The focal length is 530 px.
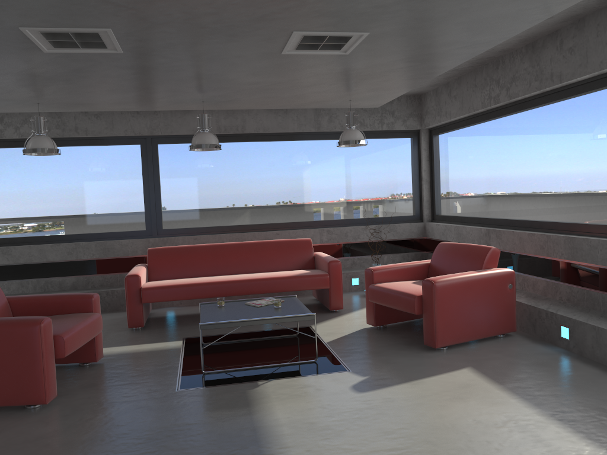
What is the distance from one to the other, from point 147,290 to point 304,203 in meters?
3.04

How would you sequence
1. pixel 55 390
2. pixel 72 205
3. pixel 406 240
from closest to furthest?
1. pixel 55 390
2. pixel 72 205
3. pixel 406 240

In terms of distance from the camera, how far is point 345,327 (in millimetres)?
5825

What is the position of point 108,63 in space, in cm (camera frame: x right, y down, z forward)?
(-161, -135, 433)

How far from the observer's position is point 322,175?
27.1ft

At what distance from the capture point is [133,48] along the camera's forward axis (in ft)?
12.9

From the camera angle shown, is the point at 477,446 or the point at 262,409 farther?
the point at 262,409

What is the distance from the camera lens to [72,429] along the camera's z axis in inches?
137

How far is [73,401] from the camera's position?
4000 mm

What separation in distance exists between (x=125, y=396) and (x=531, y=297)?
4098 millimetres

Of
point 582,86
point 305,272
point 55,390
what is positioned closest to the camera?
point 55,390

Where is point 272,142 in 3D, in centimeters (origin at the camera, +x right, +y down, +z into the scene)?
(-47, -131, 808)

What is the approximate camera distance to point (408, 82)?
5.63 metres

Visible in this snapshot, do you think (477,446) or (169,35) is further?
(169,35)

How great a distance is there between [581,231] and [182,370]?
13.2ft

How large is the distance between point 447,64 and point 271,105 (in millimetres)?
2486

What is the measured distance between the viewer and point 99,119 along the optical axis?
745 centimetres

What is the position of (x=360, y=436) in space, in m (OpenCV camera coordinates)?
(0.35, 1.27, 3.21)

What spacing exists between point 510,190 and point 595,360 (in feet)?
8.43

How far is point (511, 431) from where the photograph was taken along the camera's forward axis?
3178 mm

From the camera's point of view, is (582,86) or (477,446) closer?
(477,446)

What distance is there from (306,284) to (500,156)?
2905mm

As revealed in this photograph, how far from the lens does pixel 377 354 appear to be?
15.8 feet
